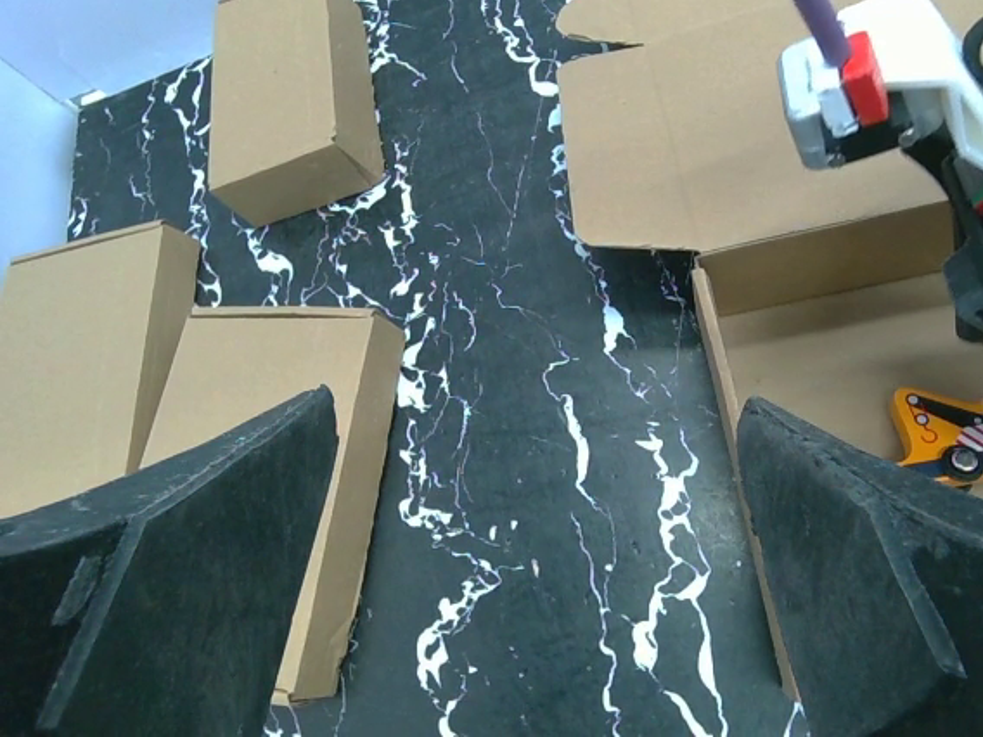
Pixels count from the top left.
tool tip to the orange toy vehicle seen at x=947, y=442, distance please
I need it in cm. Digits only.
23.3

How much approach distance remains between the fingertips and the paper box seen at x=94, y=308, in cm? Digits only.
20.9

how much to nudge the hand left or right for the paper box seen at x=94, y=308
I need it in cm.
left by 29.4

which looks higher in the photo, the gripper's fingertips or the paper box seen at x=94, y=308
the paper box seen at x=94, y=308

